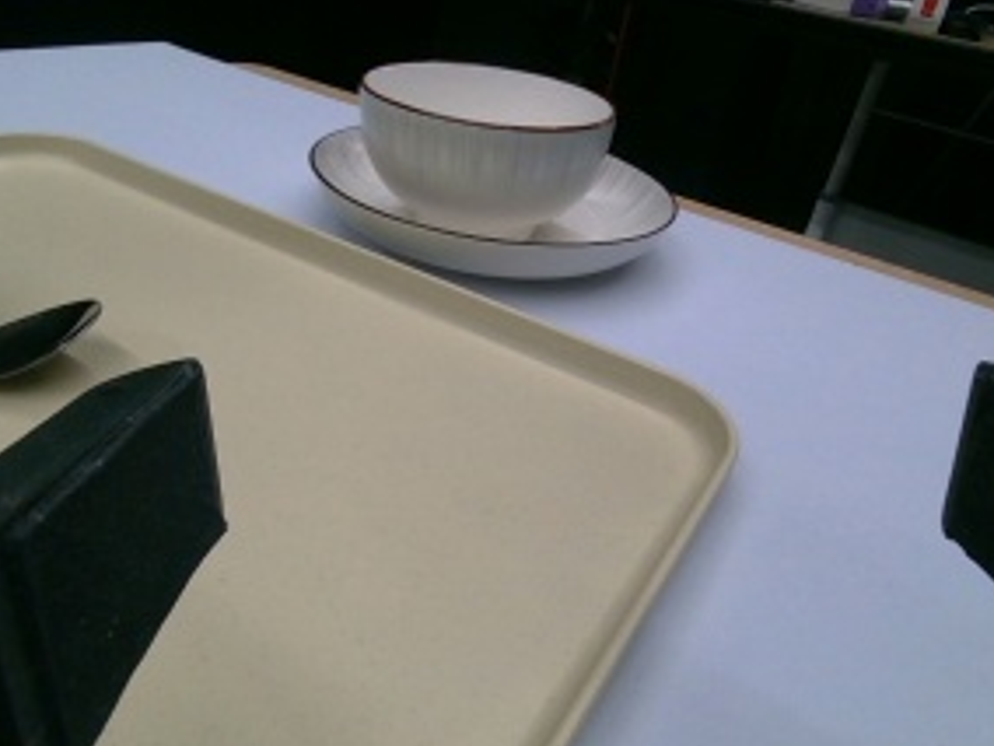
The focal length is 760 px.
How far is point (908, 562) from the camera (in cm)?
21.8
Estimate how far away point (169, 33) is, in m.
1.23
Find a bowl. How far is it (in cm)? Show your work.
Location: (484, 134)
Opposite edges: (360, 125), (597, 172)
Span in pixels = √((597 - 360)² + (172 - 125)²) = 242 px
Physical span ≈ 10.2 cm
Depth = focal length × physical span / span in pixels = 760 × 10.2 / 242 = 32.0 cm
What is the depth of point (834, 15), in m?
1.09
